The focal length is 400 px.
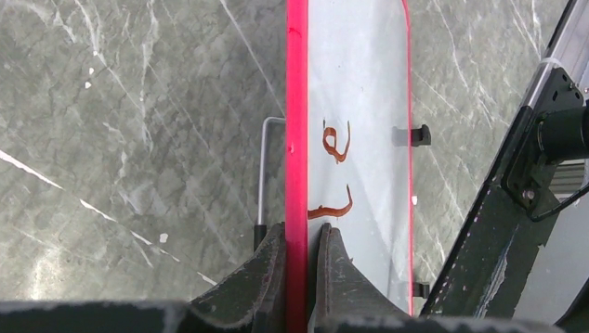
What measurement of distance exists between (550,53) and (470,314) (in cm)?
36.6

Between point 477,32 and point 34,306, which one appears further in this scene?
point 477,32

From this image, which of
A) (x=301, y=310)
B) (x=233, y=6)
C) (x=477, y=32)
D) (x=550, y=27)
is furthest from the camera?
(x=550, y=27)

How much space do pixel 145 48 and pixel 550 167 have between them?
478mm

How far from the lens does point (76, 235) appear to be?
0.939 ft

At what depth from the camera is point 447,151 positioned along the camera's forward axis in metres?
0.431

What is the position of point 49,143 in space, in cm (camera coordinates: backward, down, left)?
(-28.5, -1.5, 16.6)

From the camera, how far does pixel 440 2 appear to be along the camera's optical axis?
445mm

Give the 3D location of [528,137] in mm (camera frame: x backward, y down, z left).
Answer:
(-471, -36, -286)

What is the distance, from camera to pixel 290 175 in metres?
0.125

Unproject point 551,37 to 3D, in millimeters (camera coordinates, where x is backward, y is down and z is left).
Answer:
(-533, -179, -355)

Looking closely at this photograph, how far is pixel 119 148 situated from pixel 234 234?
10.7 cm

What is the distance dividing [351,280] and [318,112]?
6.7 cm

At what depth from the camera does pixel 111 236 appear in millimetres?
294

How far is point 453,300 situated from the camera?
415mm

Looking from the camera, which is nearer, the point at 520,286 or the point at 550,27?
the point at 520,286

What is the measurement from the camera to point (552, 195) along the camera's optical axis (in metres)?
0.487

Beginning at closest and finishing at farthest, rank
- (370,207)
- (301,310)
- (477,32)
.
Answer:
(301,310) → (370,207) → (477,32)

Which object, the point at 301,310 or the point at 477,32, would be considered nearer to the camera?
the point at 301,310

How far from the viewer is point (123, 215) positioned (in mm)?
299

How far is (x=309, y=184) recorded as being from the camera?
128 mm

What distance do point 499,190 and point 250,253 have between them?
30.6 centimetres

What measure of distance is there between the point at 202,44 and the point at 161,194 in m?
0.125
